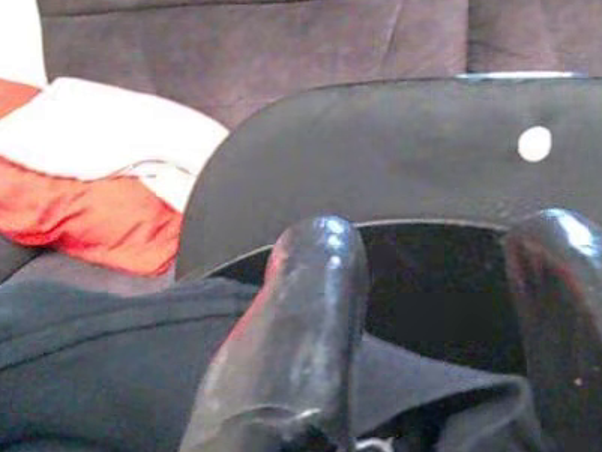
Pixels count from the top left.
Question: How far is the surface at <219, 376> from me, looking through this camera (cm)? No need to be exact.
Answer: It's 7 cm away.

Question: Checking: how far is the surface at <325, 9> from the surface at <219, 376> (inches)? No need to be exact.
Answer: The distance is about 45 in.

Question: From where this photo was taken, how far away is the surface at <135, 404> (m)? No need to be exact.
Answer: It's roughly 0.16 m from the lens.

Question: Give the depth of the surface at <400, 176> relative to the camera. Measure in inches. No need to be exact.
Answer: Around 16 in.

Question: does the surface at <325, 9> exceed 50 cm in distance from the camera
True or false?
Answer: True.

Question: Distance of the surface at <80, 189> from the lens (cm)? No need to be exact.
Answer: The depth is 98 cm.

